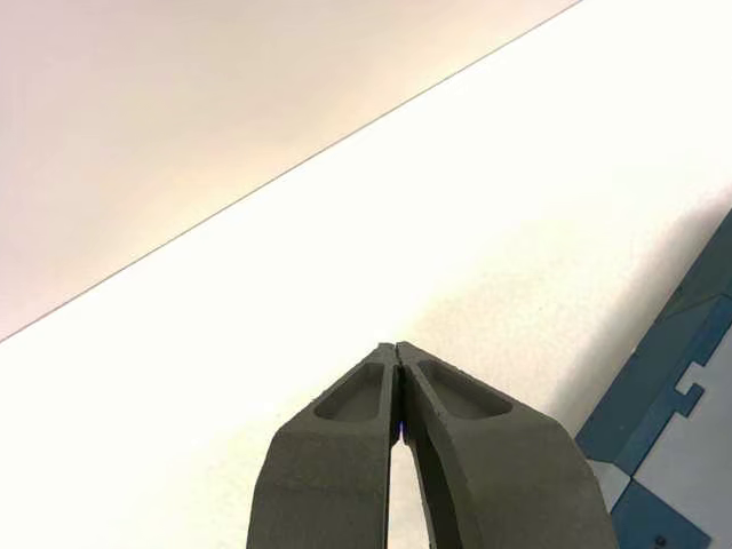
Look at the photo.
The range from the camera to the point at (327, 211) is 372 millimetres.
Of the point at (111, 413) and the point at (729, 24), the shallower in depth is the point at (111, 413).
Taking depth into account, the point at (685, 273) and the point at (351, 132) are 259 millimetres apart.
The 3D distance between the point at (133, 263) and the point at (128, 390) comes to 95 millimetres.
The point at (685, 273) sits 337 millimetres from the camera.
